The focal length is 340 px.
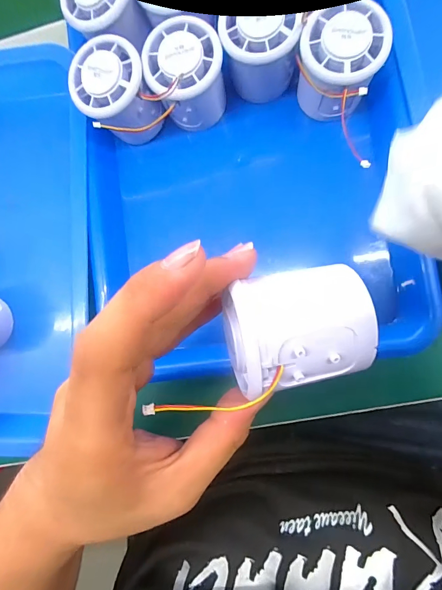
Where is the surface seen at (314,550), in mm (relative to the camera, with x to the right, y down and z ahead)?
(69, 189, 251)

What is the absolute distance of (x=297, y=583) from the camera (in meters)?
0.24

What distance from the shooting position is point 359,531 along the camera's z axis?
0.849 feet

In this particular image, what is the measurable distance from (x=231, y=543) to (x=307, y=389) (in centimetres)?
13.4

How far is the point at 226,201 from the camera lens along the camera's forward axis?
0.32m

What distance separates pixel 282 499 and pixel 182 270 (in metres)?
0.27

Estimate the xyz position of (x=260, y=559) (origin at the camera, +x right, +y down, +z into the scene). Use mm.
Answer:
(30, 196, 252)

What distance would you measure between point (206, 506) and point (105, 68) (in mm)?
355

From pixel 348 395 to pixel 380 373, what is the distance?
3.1cm

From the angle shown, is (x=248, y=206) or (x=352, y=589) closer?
(x=352, y=589)

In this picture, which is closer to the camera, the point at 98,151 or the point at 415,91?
the point at 415,91

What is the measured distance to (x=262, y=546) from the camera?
0.851ft

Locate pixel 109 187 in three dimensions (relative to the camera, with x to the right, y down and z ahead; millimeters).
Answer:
(-92, -88, 281)

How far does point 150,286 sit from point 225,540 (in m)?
0.26

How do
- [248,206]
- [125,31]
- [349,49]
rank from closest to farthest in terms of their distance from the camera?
1. [349,49]
2. [125,31]
3. [248,206]

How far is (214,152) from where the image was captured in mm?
302

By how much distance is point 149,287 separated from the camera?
0.340 ft

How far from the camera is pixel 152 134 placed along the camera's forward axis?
28.5 cm

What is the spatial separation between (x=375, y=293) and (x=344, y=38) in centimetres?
17.6

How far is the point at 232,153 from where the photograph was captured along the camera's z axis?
30.3 centimetres

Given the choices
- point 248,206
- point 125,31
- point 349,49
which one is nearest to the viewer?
point 349,49

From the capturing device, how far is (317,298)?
13.8 cm
